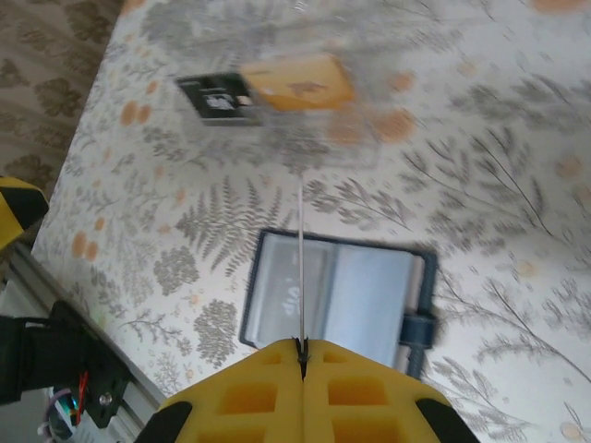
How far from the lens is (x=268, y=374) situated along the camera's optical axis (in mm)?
73

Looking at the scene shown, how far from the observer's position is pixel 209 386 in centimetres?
6.9

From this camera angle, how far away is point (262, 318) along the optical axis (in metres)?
0.30

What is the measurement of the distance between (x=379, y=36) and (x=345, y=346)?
0.842 ft

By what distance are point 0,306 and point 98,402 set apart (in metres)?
0.36

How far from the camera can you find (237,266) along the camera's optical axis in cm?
34.6

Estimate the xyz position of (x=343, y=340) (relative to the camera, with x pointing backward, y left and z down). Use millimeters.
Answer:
(-260, -32, 86)

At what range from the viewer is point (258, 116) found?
320 millimetres

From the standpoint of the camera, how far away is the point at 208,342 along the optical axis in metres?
0.35

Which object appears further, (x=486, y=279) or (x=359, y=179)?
(x=359, y=179)

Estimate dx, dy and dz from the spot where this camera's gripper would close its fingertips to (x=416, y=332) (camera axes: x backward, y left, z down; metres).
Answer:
(-0.139, -0.076, 0.036)

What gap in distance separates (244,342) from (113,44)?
0.54m

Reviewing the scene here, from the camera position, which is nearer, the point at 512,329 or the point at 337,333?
the point at 512,329

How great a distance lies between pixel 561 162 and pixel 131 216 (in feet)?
1.47

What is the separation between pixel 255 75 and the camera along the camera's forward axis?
282 mm

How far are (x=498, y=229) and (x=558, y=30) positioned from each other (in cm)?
13.7

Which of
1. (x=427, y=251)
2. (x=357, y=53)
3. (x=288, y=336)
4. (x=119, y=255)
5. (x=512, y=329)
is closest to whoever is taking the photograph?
(x=512, y=329)

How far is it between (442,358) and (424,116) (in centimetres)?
17.4

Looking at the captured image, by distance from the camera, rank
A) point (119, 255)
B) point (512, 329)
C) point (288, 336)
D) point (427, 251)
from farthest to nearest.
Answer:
point (119, 255)
point (288, 336)
point (427, 251)
point (512, 329)

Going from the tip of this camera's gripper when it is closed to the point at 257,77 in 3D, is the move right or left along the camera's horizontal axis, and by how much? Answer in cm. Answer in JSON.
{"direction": "left", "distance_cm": 3.4}

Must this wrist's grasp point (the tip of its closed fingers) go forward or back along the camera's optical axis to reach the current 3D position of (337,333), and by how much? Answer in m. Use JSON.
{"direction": "forward", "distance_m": 0.171}

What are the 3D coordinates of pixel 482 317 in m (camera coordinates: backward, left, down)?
(-0.226, -0.116, 0.061)

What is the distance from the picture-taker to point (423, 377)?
0.780 ft

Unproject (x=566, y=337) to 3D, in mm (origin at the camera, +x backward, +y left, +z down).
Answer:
(-202, -152, 66)

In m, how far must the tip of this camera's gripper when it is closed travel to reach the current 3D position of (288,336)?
0.20

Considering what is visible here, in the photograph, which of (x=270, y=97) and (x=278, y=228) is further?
(x=278, y=228)

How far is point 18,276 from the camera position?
608 mm
